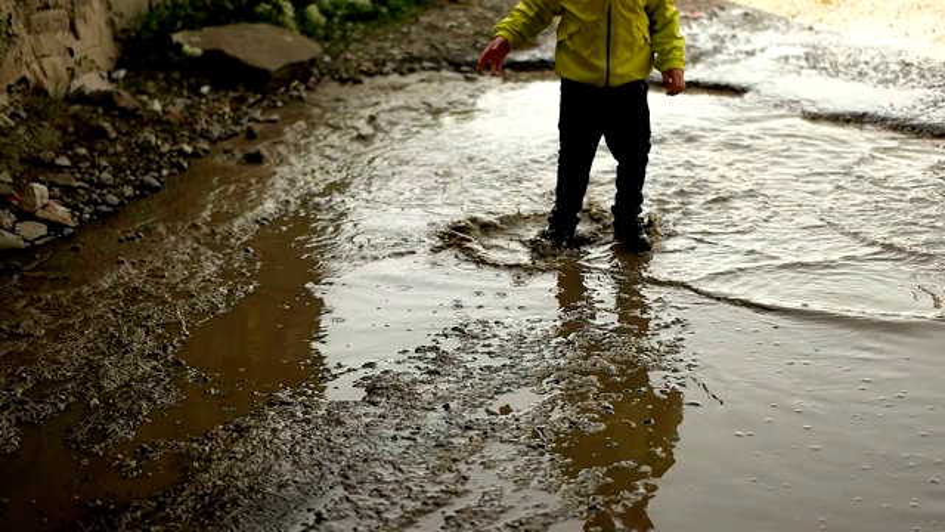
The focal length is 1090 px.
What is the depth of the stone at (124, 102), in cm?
592.2
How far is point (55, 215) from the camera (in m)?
4.855
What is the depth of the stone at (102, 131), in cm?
561.7
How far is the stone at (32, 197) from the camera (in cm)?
489.8
